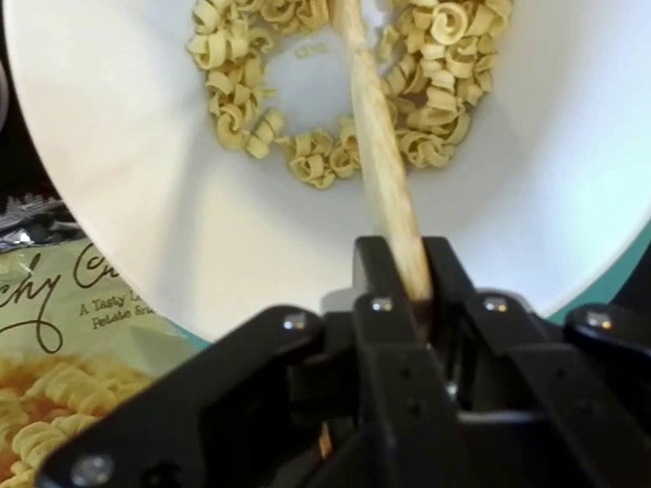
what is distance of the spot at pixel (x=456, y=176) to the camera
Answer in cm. 34.7 cm.
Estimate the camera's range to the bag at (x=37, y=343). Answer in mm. 378 mm.
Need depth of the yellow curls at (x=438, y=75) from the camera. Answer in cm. 33.1 cm.
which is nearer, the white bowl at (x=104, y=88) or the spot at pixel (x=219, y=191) The white bowl at (x=104, y=88).
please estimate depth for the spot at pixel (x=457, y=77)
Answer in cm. 33.7 cm.
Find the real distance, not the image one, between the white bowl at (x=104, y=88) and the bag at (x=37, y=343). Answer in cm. 17.8 cm.
